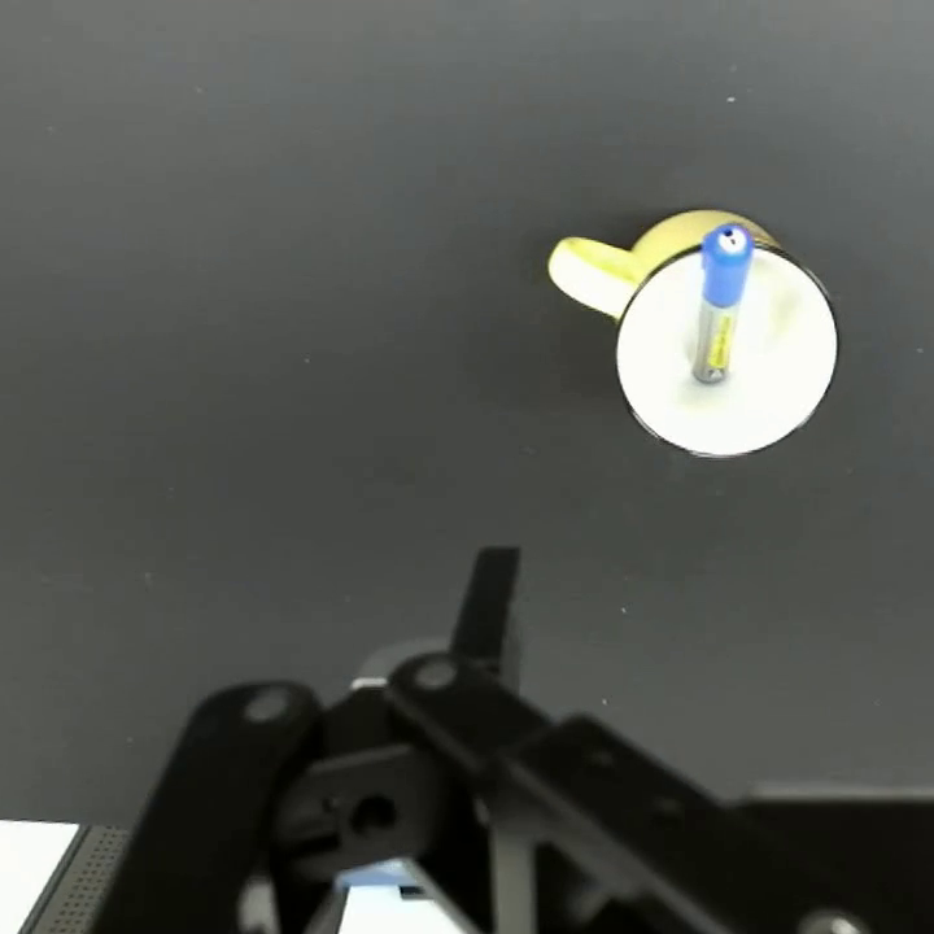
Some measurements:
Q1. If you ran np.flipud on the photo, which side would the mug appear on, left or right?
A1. right

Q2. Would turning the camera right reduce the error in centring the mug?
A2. yes

